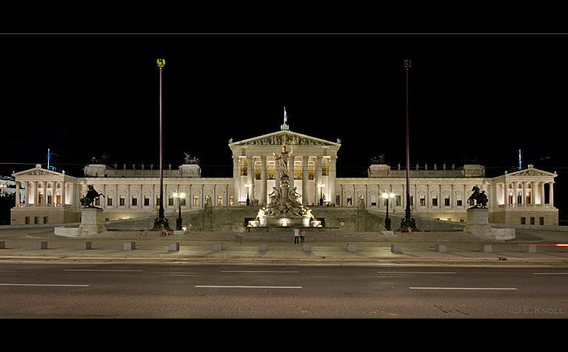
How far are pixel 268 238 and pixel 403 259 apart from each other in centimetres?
1903

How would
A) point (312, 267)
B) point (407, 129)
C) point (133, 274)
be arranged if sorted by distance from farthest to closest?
point (407, 129)
point (312, 267)
point (133, 274)

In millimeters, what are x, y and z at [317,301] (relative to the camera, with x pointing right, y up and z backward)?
(861, -3270, -10891)

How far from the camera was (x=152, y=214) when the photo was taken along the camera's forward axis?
192 ft

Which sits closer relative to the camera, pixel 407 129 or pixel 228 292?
pixel 228 292

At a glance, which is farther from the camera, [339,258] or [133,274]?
[339,258]

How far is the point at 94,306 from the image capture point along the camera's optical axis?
1016 cm

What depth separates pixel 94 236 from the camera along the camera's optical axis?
42.2 m

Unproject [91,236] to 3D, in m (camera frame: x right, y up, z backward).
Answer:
(-19.42, -6.15, -42.28)

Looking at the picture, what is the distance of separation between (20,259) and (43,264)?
4126 mm

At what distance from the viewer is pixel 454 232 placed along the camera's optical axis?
41.8 metres

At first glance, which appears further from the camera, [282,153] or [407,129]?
[282,153]

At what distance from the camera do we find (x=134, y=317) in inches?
349

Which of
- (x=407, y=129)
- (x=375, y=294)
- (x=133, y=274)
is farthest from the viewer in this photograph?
(x=407, y=129)

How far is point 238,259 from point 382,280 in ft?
34.0

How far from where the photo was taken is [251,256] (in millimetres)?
24219

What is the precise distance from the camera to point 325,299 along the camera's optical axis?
1118 centimetres

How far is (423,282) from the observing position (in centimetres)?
1445

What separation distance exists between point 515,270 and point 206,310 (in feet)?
48.1

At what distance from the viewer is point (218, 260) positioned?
22906 millimetres

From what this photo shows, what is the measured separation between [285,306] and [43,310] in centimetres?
567

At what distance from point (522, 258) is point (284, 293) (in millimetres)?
17372

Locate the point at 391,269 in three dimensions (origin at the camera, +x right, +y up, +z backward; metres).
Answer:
(4.81, -4.17, -18.64)
